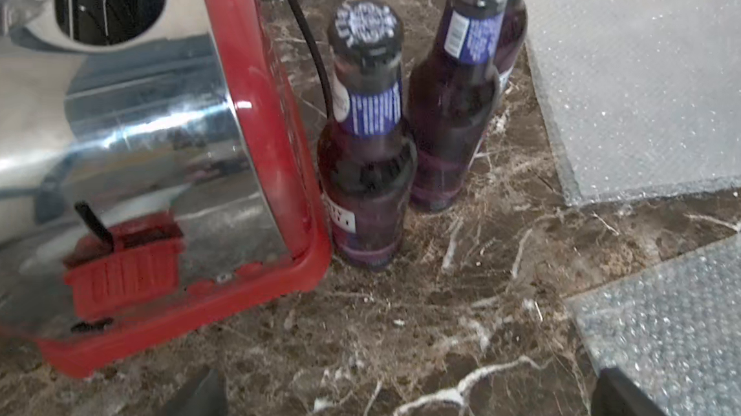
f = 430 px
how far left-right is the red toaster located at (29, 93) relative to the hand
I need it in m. 0.138 metres to the left
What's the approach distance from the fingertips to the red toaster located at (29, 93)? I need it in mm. about 86 millimetres
